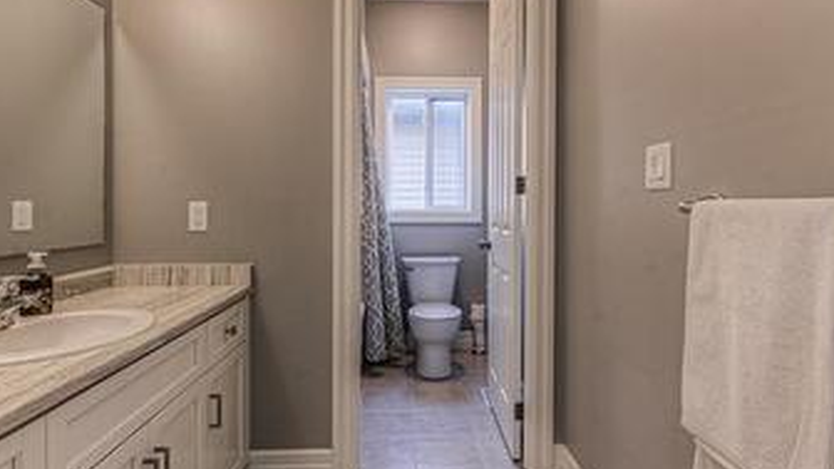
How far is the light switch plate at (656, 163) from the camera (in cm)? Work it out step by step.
Edges: (658, 142), (658, 190)
Physical span ≈ 11.8 cm
Span in pixels = 190 - 142 = 48 px
Focal length ≈ 540 px
Distance = focal length * physical span / span in pixels = 540 * 11.8 / 48 = 132.8 cm
